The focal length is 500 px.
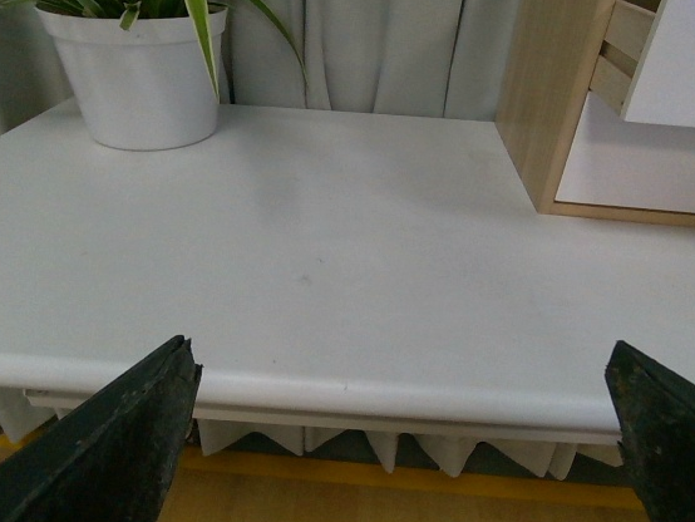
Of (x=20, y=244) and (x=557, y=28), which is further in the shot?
(x=557, y=28)

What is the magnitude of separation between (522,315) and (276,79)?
469 millimetres

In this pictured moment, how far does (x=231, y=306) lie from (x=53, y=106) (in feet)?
1.770

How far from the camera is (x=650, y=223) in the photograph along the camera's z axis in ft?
1.501

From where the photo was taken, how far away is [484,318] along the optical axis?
13.49 inches

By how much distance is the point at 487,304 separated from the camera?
0.355 meters

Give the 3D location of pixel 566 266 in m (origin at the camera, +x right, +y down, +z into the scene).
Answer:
(0.175, 0.005, 0.397)

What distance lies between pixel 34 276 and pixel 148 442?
33.4 cm

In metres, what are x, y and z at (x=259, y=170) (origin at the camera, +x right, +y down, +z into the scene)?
(-0.091, -0.094, 0.517)

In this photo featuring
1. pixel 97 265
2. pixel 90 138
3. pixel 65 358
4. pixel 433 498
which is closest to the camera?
pixel 65 358

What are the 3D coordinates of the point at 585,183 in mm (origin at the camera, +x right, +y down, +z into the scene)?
(211, -68, 441)

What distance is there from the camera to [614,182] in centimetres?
43.7

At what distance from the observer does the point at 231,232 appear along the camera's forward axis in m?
0.416

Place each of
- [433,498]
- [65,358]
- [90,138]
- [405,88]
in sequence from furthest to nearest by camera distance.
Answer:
[433,498] > [405,88] > [90,138] > [65,358]

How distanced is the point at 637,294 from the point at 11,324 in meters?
0.434

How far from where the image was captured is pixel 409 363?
30.1 centimetres

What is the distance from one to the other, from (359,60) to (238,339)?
456 millimetres

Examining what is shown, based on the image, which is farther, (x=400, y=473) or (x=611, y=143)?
(x=400, y=473)

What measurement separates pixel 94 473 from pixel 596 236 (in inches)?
17.67

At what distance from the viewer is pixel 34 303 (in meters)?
0.332

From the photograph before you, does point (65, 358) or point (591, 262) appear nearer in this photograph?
point (65, 358)

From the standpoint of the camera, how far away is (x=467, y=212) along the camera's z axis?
0.462 m

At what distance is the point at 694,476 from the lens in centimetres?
7.6
